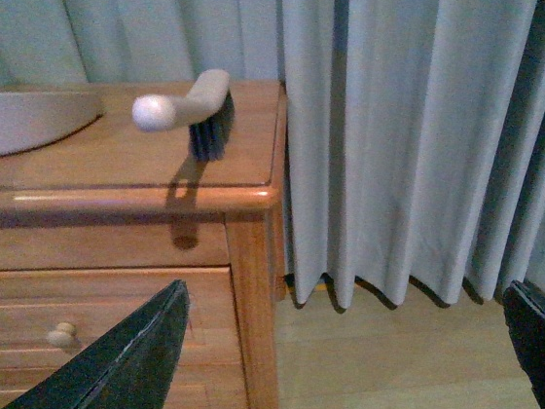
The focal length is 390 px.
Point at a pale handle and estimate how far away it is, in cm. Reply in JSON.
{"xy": [61, 337], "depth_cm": 41.4}
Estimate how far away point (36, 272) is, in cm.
37.9
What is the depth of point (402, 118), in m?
0.706
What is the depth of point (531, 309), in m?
0.089
